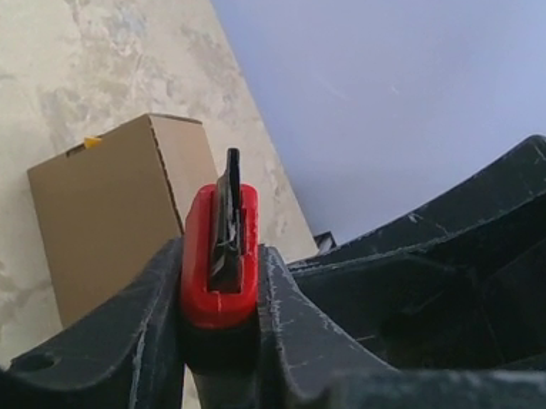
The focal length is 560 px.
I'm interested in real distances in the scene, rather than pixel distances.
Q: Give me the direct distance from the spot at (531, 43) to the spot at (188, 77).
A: 40.8 cm
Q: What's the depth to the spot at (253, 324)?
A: 10.8 cm
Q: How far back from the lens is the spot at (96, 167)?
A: 32.4 cm
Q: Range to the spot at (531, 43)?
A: 65.8 cm
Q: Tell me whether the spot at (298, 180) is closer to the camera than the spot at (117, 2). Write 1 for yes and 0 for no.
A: 0
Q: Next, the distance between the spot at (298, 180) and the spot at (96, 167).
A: 48.9 cm
